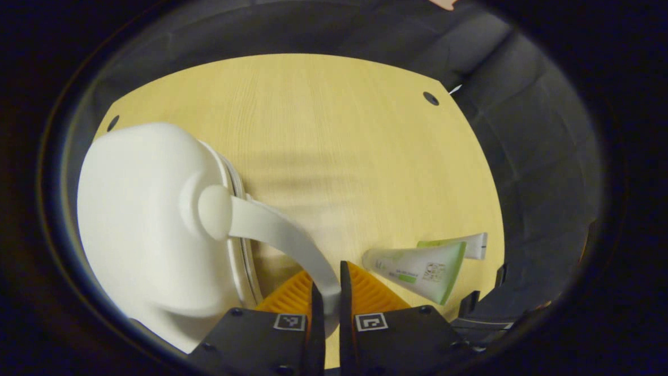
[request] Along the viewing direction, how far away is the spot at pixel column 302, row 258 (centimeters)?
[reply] Approx. 9cm
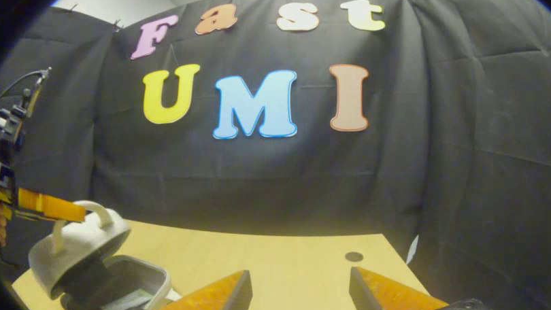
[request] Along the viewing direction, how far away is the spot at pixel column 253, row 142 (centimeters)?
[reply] Approx. 78cm
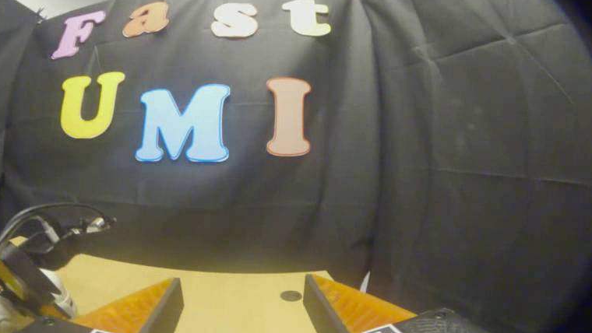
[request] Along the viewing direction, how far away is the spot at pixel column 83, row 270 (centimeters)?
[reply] Approx. 44cm
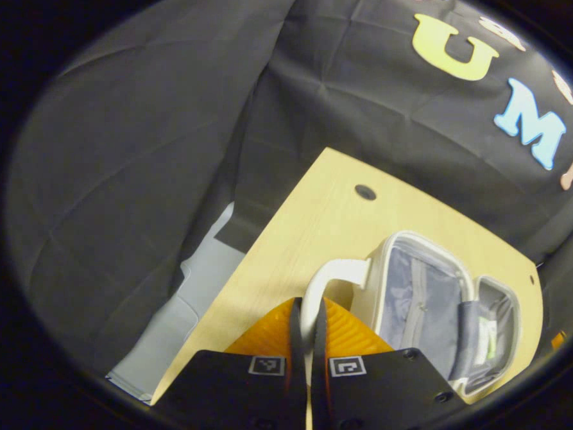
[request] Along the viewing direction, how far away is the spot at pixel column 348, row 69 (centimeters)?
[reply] Approx. 55cm
